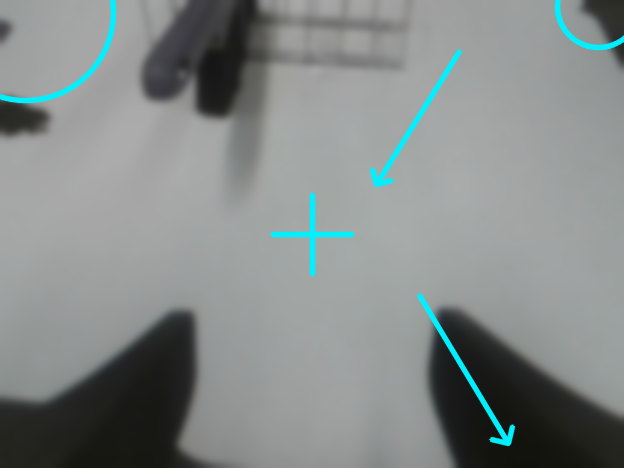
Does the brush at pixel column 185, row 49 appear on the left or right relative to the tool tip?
Left, that's it.
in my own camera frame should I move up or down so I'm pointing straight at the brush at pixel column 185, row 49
Move up in the image.
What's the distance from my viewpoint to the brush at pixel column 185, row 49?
I'd estimate 352 mm.
